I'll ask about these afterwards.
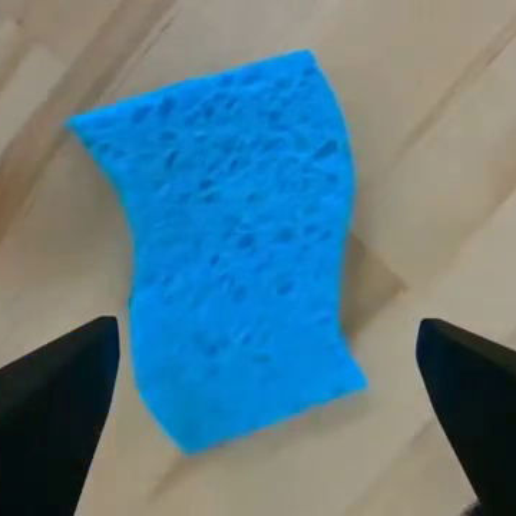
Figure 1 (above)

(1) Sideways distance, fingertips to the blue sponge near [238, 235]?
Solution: Left by 0.9 centimetres
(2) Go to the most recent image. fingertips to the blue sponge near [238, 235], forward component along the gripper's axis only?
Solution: 2.9 centimetres
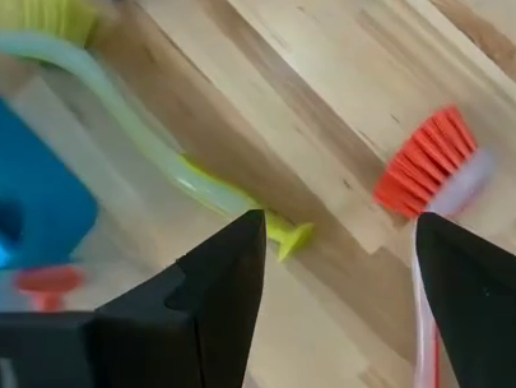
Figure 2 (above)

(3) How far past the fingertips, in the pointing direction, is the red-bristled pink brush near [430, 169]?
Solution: 11.0 centimetres
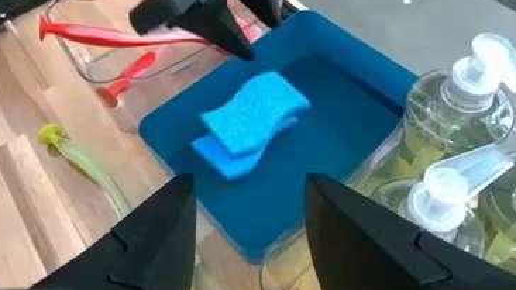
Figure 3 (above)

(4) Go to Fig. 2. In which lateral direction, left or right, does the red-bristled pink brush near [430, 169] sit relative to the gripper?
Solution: Right
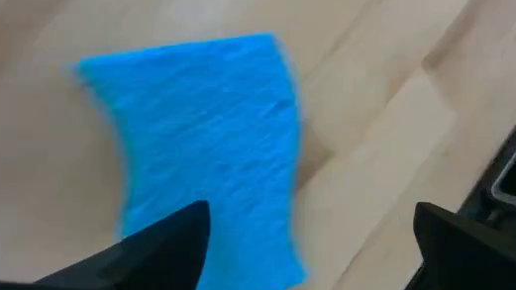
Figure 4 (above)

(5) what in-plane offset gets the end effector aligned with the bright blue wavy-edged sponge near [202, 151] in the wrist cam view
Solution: Left by 4.1 centimetres; up by 2.0 centimetres
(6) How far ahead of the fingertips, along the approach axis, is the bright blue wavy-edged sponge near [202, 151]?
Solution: 1.3 centimetres
